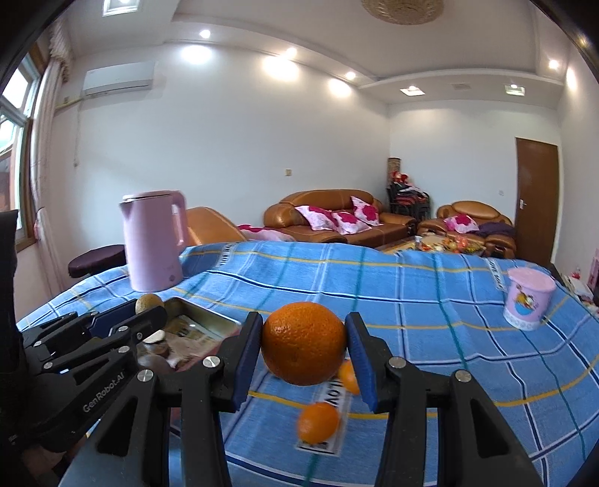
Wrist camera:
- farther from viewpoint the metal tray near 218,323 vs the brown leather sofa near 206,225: the brown leather sofa
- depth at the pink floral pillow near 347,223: 102 inches
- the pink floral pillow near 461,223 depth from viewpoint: 106 inches
